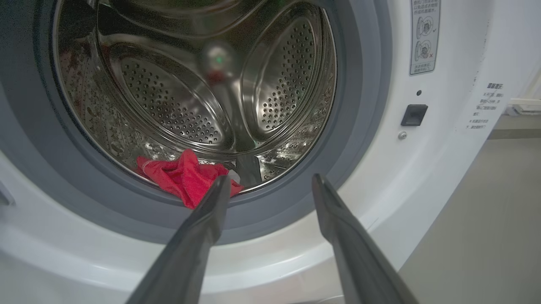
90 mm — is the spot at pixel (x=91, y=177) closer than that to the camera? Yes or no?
No
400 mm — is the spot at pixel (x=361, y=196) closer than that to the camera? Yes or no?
Yes
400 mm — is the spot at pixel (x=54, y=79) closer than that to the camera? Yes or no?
Yes
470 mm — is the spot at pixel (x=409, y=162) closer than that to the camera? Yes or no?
Yes
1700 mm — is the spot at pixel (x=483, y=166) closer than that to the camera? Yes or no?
Yes
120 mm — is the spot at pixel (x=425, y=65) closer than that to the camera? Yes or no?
No
